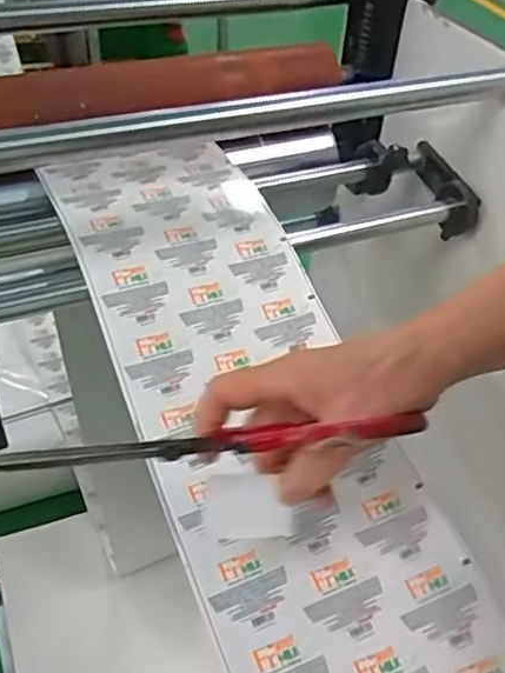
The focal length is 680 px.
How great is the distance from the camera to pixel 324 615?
0.412 meters

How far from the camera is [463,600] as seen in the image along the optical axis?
411mm

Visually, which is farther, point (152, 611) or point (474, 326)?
point (152, 611)

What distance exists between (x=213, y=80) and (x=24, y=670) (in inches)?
34.51

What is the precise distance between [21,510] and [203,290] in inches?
36.62

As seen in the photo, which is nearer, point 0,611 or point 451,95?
point 451,95

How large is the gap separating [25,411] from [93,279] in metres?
0.836

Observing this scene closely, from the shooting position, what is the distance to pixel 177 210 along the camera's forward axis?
58.0 centimetres

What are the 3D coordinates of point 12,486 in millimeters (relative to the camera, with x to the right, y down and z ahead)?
(-430, 269, 1231)

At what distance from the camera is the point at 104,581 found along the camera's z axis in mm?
1126

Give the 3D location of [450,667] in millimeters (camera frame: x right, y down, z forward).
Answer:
(114, 191, 388)

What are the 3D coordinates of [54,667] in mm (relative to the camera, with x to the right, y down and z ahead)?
(-297, 497, 1023)

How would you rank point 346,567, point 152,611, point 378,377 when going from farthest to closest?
point 152,611 → point 346,567 → point 378,377

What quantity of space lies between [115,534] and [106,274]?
770 millimetres

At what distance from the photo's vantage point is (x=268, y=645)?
401 mm

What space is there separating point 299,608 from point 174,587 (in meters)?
0.758

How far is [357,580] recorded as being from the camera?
0.424 meters

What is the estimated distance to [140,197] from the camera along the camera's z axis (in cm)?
59.0

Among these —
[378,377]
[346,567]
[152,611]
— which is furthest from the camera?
[152,611]

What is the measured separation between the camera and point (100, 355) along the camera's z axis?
120.1 cm

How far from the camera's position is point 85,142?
1.457ft

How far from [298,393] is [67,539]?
938 mm

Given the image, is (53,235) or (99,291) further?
(53,235)
